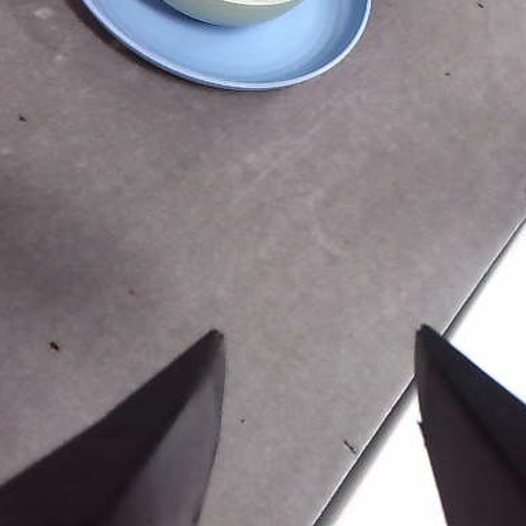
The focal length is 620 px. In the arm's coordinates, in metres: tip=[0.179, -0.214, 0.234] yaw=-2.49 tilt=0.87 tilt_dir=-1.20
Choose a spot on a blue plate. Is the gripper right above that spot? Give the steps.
Blue plate: at (276, 52)
Going straight down, the gripper lands at: (190, 448)
Error right in the picture ≈ 0.031 m
Error up in the picture ≈ 0.239 m
Picture right, in the arm's axes = (cos(yaw), sin(yaw)) = (cos(-2.49), sin(-2.49)) = (-0.795, -0.606)
Picture up, in the arm's axes = (-sin(yaw), cos(yaw)) = (0.606, -0.795)
Move = error right * picture right + error up * picture up = 0.031 * (-0.795, -0.606) + 0.239 * (0.606, -0.795) = (0.120, -0.209) m
Target = tip + move = (0.179, -0.214) + (0.120, -0.209) = (0.299, -0.423) m
Distance to move = sqrt(0.120^2 + (-0.209)^2) = 0.241 m
Lined up (within 0.02 m)? 0.241 >= 0.02, so no
